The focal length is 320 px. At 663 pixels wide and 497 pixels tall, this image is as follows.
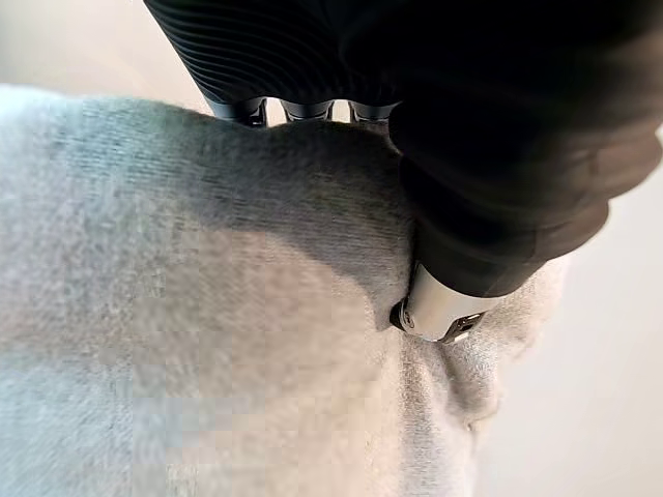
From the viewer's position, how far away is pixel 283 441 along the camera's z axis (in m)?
0.102

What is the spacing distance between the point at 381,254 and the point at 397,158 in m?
0.025

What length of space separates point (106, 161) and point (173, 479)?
0.096m

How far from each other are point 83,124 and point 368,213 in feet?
0.283

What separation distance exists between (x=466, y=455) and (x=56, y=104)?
18.3 centimetres

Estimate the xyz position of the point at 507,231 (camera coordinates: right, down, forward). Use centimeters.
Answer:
(3.2, -0.7, 6.2)

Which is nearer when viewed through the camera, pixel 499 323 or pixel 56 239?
pixel 56 239

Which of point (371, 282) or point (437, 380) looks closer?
point (371, 282)

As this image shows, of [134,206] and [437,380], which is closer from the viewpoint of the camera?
[134,206]

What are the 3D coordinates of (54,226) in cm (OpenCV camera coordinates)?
(-8.0, -1.2, 9.1)

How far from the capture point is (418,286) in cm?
8.1

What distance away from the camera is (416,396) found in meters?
0.114

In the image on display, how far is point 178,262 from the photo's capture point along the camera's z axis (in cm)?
9.5

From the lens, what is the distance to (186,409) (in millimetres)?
97

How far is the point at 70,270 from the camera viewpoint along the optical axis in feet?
0.304

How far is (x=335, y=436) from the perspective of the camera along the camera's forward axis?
0.344ft

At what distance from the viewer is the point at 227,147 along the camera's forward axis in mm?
95

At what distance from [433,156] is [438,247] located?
23 millimetres

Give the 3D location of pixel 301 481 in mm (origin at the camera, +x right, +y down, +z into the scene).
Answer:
(-12, 70, 106)

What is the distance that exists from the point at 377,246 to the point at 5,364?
11.3cm

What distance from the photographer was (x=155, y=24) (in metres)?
0.357
